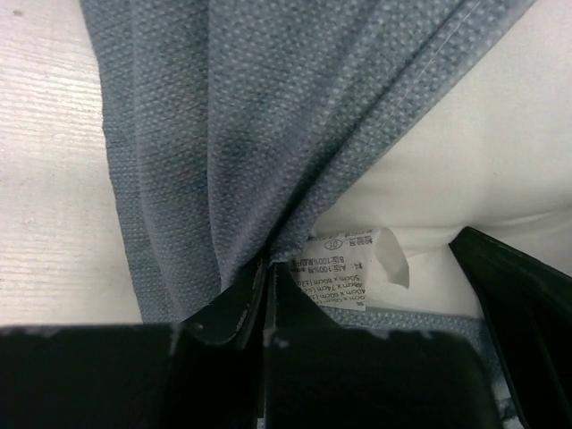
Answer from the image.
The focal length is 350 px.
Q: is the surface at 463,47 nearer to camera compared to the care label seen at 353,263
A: yes
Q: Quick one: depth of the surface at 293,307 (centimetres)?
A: 8.8
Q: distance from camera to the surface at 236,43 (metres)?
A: 0.120
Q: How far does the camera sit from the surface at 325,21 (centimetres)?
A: 11.8
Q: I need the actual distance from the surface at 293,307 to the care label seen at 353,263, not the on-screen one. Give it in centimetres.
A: 6.8
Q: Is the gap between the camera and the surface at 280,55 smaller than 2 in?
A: no
